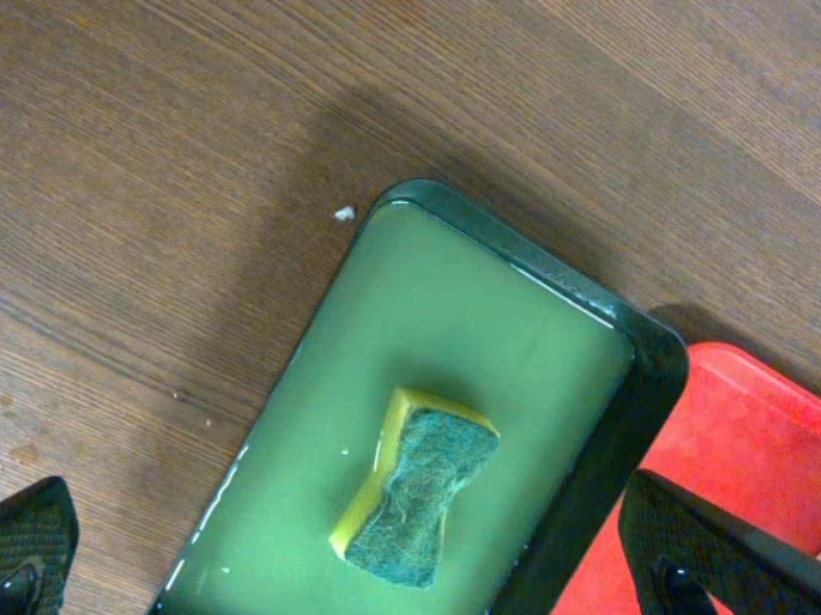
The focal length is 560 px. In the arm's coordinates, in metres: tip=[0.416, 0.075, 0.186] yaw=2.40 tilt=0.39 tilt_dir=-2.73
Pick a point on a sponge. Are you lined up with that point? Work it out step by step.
Sponge: pixel (440, 441)
Where the gripper would land: (288, 334)
Offset right in the image ≈ 0.075 m
Offset up in the image ≈ -0.051 m
Image right, in the arm's axes = (cos(yaw), sin(yaw)) = (cos(2.40), sin(2.40)) = (-0.737, 0.675)
Image up, in the arm's axes = (-sin(yaw), cos(yaw)) = (-0.675, -0.737)
Move = offset right * image right + offset up * image up = 0.075 * (-0.737, 0.675) + (-0.051) * (-0.675, -0.737) = (-0.021, 0.088) m
Target = tip + move = (0.416, 0.075) + (-0.021, 0.088) = (0.395, 0.163) m
Length of the move = sqrt((-0.021)^2 + 0.088^2) = 0.090 m
Lined up (within 0.02 m)? 0.090 >= 0.02, so no
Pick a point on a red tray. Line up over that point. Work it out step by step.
Red tray: pixel (758, 446)
Where the gripper would land: (288, 334)
Offset right in the image ≈ 0.291 m
Offset up in the image ≈ -0.075 m
Image right, in the arm's axes = (cos(yaw), sin(yaw)) = (cos(2.40), sin(2.40)) = (-0.737, 0.675)
Image up, in the arm's axes = (-sin(yaw), cos(yaw)) = (-0.675, -0.737)
Move = offset right * image right + offset up * image up = 0.291 * (-0.737, 0.675) + (-0.075) * (-0.675, -0.737) = (-0.164, 0.252) m
Target = tip + move = (0.416, 0.075) + (-0.164, 0.252) = (0.252, 0.327) m
Length of the move = sqrt((-0.164)^2 + 0.252^2) = 0.301 m
Lined up before moving (within 0.02 m)? 0.301 >= 0.02, so no
